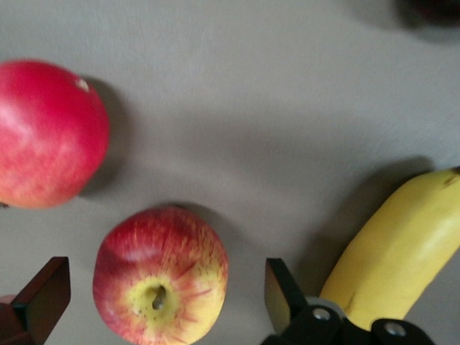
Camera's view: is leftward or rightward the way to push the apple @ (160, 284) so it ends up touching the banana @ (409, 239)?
Rightward
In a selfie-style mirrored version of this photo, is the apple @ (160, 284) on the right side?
Yes
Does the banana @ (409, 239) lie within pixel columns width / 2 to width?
Yes
